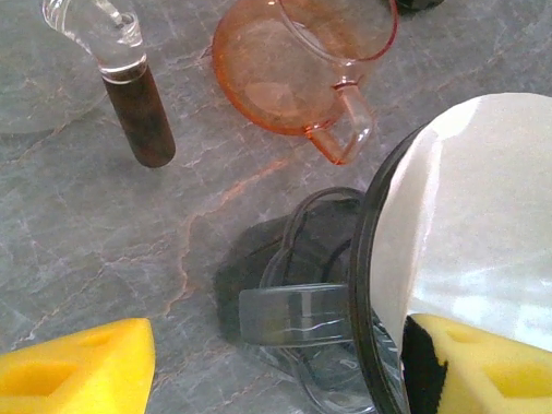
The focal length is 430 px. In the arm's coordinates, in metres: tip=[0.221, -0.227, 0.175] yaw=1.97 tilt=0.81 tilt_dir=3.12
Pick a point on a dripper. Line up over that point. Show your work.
Dripper: pixel (364, 265)
Where the gripper would land: (166, 315)
Error right in the image: about 0.020 m
Error up in the image: about 0.016 m
Image right, in the arm's axes = (cos(yaw), sin(yaw)) = (cos(1.97), sin(1.97)) = (-0.389, 0.921)
Image up, in the arm's axes = (-sin(yaw), cos(yaw)) = (-0.921, -0.389)
Move = error right * image right + error up * image up = 0.020 * (-0.389, 0.921) + 0.016 * (-0.921, -0.389) = (-0.023, 0.012) m
Target = tip + move = (0.221, -0.227) + (-0.023, 0.012) = (0.198, -0.215) m
Length of the move = sqrt((-0.023)^2 + 0.012^2) = 0.026 m
Lined up to begin with (within 0.02 m)? 0.026 >= 0.02, so no
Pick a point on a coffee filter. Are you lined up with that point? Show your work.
Coffee filter: pixel (495, 222)
Where the gripper would land: (166, 315)
Error right in the image: about 0.078 m
Error up in the image: about 0.031 m
Image right, in the arm's axes = (cos(yaw), sin(yaw)) = (cos(1.97), sin(1.97)) = (-0.389, 0.921)
Image up, in the arm's axes = (-sin(yaw), cos(yaw)) = (-0.921, -0.389)
Move = error right * image right + error up * image up = 0.078 * (-0.389, 0.921) + 0.031 * (-0.921, -0.389) = (-0.059, 0.060) m
Target = tip + move = (0.221, -0.227) + (-0.059, 0.060) = (0.162, -0.167) m
Length of the move = sqrt((-0.059)^2 + 0.060^2) = 0.084 m
Lined up (within 0.02 m)? 0.084 >= 0.02, so no
